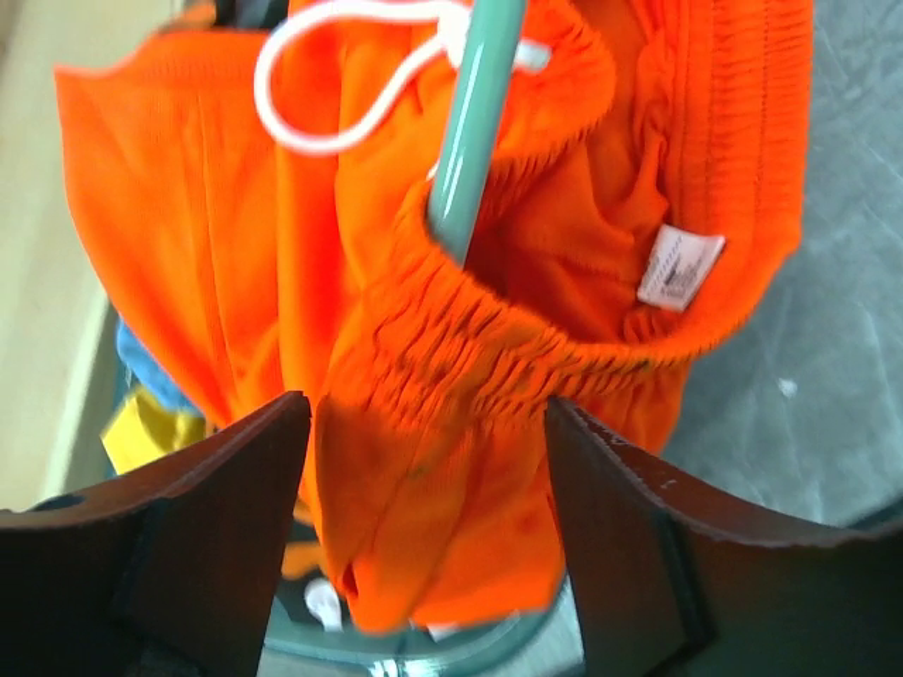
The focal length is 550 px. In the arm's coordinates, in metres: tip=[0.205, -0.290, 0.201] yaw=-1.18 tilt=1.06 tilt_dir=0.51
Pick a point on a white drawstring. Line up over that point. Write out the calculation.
White drawstring: at (538, 52)
Where the gripper would land: (427, 407)
Offset right in the picture ≈ 0.030 m
Offset up in the picture ≈ 0.113 m
Picture right, in the arm's axes = (cos(yaw), sin(yaw)) = (cos(-1.18), sin(-1.18)) = (0.381, -0.925)
Picture up, in the arm's axes = (-sin(yaw), cos(yaw)) = (0.925, 0.381)
Move = offset right * picture right + offset up * picture up = 0.030 * (0.381, -0.925) + 0.113 * (0.925, 0.381) = (0.116, 0.015) m
Goal = tip + move = (0.205, -0.290) + (0.116, 0.015) = (0.321, -0.275) m
Distance to move = sqrt(0.116^2 + 0.015^2) = 0.117 m
Lined up to begin with (within 0.02 m)? 0.117 >= 0.02, so no
